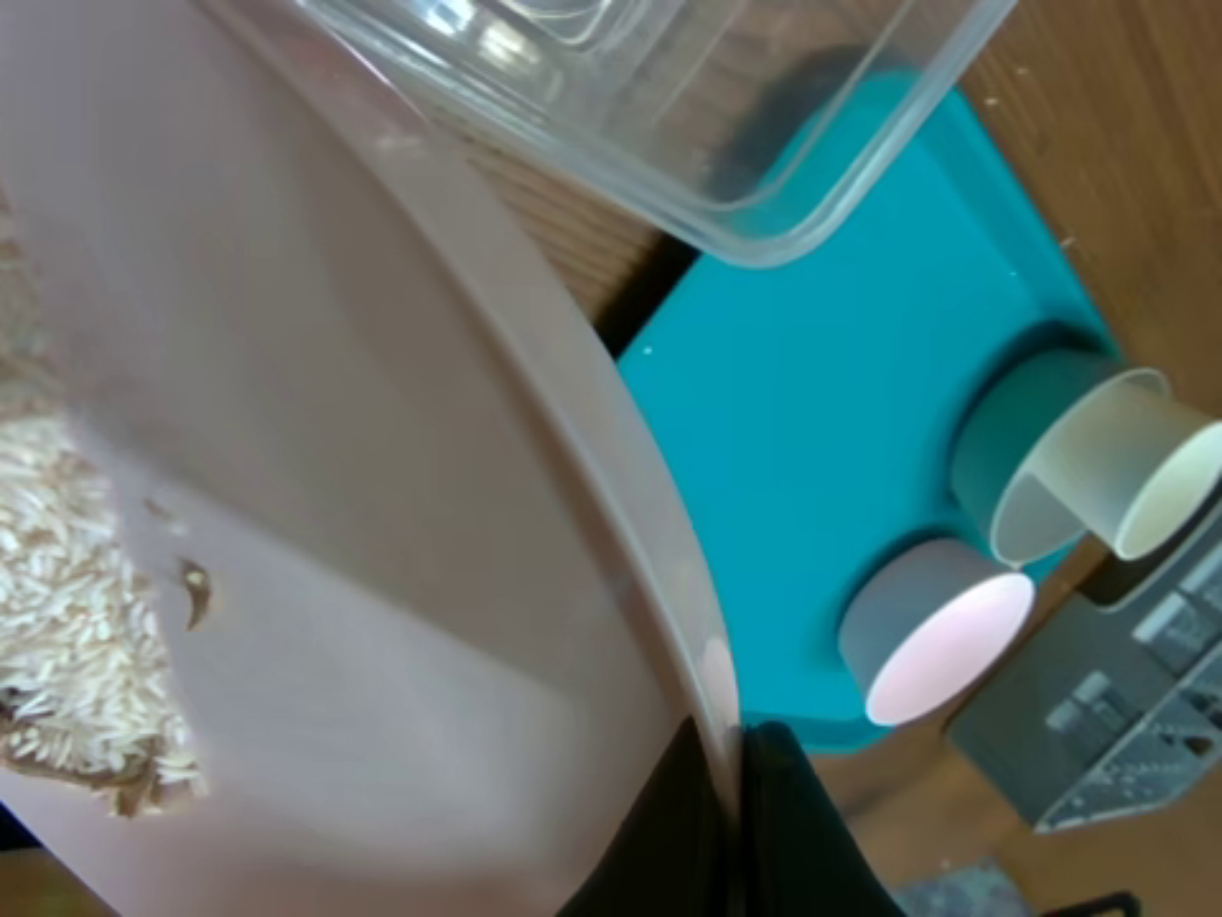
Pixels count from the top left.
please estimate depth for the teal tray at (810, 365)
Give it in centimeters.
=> The camera is 33.4 centimeters from the teal tray at (810, 365).
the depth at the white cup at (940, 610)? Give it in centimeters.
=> Roughly 43.2 centimeters from the viewpoint.
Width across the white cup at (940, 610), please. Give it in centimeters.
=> That'd be about 10.0 centimeters.
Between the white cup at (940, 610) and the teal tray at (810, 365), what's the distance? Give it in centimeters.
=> I'd say 17.0 centimeters.
